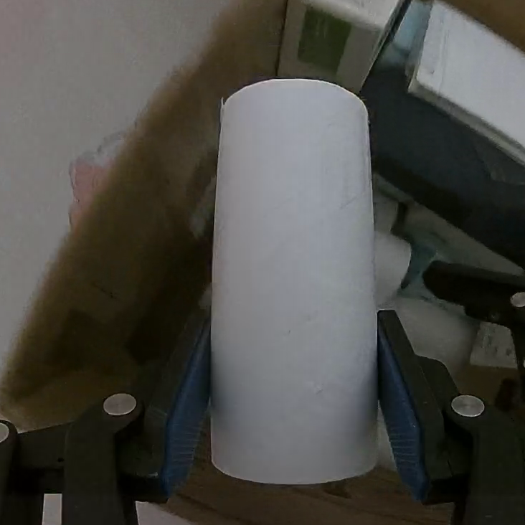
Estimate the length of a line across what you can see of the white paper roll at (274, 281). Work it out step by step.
Real size ~ 4.1 cm
Endpoints: (211, 281), (374, 281)
Apparent size = 374 - 211 = 163 px
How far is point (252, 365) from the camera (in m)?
0.096
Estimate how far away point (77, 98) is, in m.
0.291
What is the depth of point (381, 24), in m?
0.186
